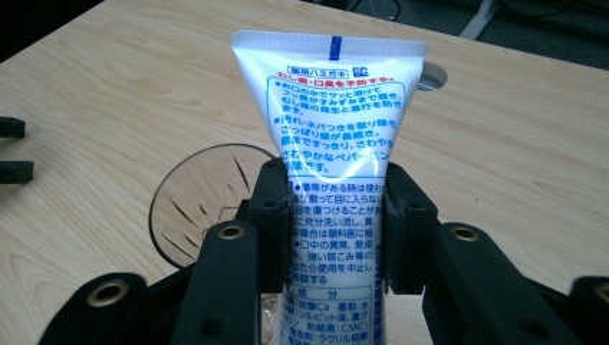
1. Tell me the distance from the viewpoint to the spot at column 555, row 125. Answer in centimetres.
29.0 centimetres.
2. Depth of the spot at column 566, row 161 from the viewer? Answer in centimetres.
Approximately 26.8 centimetres.
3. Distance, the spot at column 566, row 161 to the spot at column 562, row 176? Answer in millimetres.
Around 17 millimetres.
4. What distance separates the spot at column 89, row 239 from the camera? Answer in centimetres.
Estimated at 27.4 centimetres.
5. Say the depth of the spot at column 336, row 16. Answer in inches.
17.0 inches, roughly.
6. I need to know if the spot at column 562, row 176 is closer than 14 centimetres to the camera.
no
